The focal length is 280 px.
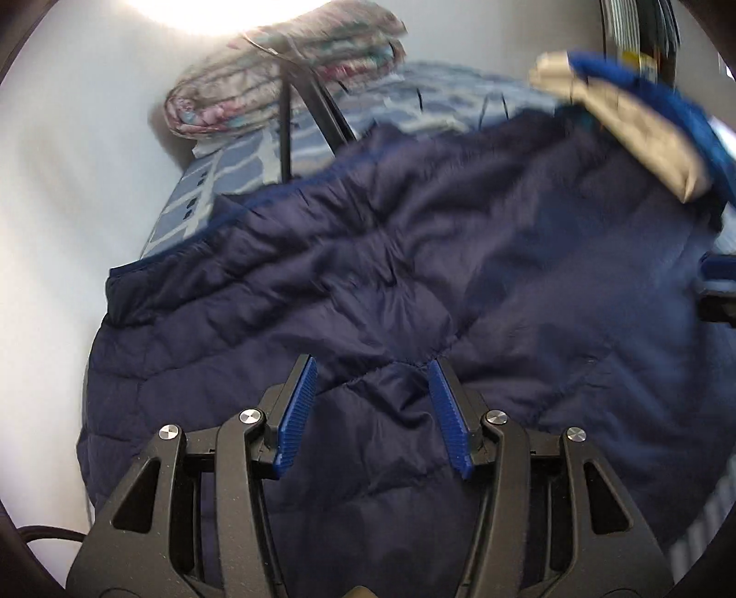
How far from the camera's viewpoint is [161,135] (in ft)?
1.68

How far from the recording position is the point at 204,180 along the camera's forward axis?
1.673 feet

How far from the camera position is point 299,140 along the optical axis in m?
0.47

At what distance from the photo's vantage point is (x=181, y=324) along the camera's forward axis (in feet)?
0.62

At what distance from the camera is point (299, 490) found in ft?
0.36

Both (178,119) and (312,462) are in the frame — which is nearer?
(312,462)

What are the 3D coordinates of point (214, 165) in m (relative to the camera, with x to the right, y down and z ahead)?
(-0.363, -0.302, 0.552)

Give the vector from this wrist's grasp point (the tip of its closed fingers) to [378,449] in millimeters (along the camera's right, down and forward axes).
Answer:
(5, 37, -15)

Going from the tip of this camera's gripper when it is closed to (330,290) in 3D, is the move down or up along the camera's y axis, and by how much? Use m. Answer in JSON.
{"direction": "up", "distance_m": 0.037}

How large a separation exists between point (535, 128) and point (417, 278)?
0.20 meters

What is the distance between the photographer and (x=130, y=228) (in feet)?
1.26

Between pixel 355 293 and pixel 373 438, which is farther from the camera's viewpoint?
pixel 355 293

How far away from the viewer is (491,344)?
0.424ft

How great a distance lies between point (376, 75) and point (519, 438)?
3.009 ft

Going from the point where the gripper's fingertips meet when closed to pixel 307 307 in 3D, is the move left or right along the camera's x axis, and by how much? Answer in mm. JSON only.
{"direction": "left", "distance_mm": 39}

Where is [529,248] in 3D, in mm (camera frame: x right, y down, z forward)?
(101, -28, 156)

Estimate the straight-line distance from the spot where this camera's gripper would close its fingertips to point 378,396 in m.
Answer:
0.02

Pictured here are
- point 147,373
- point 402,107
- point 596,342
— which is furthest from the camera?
point 402,107

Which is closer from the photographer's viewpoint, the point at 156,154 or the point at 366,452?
the point at 366,452

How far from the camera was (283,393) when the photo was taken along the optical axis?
83 millimetres

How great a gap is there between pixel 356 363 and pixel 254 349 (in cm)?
7.1

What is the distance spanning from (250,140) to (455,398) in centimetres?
71.1

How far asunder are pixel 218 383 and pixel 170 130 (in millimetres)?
794

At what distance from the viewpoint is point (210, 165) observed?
565mm

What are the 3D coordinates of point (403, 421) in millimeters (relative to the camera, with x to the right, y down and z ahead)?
(17, 61, 124)

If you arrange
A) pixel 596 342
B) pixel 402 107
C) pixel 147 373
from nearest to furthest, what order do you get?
pixel 596 342
pixel 147 373
pixel 402 107

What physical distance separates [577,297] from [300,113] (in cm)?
74.6
